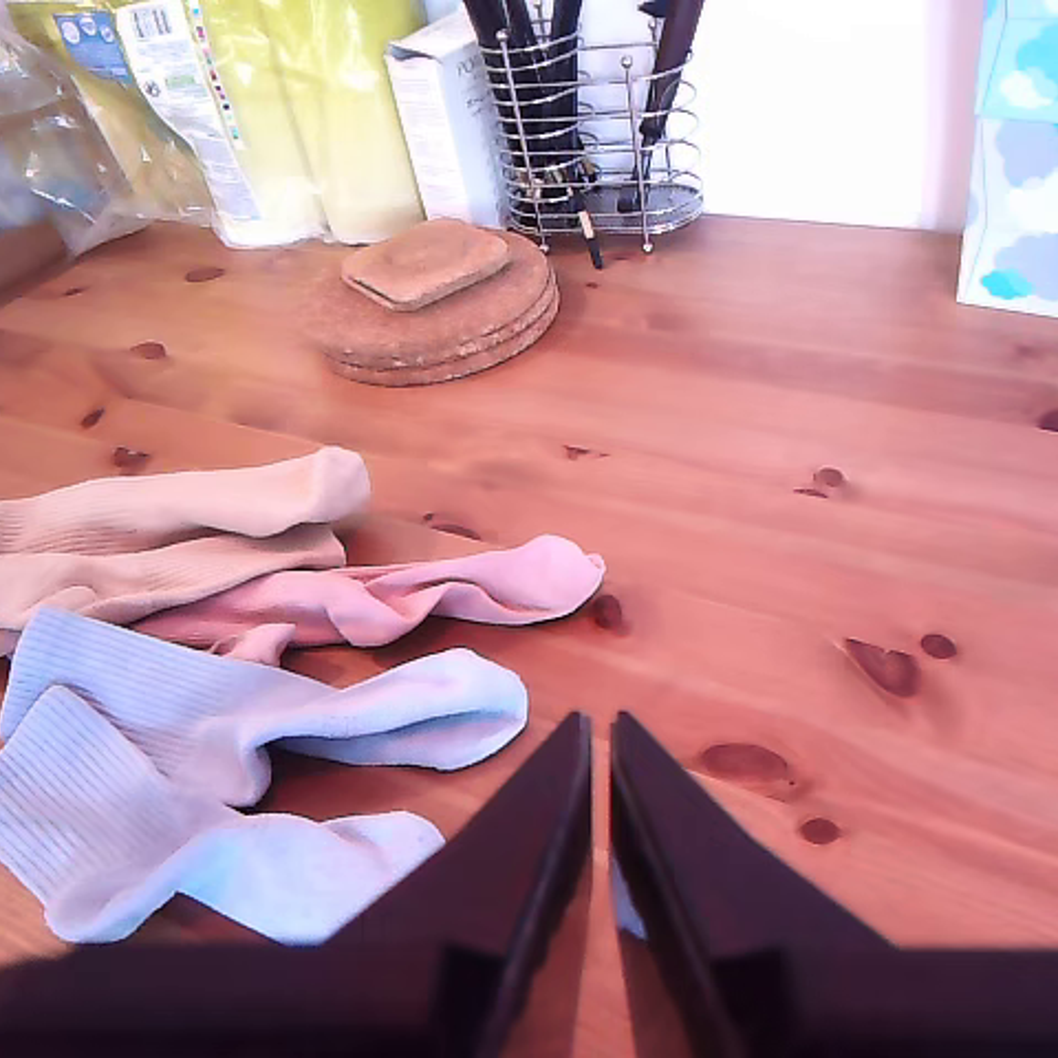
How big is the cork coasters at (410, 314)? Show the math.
Real size: about 17.2 cm
Opposite edges: (322, 353), (545, 257)
Size in the image = sqrt((545 - 322)^2 + (353 - 257)^2) = 243 px
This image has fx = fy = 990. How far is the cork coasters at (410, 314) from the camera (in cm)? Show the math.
Distance = focal length * real size / size in the image = 990 * 17.2 / 243 = 70.1 cm
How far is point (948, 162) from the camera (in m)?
0.709
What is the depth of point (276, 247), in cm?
88.8
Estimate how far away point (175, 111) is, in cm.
81.0
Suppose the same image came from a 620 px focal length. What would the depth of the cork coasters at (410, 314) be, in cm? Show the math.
Distance = focal length * real size / size in the image = 620 * 17.2 / 243 = 43.9 cm
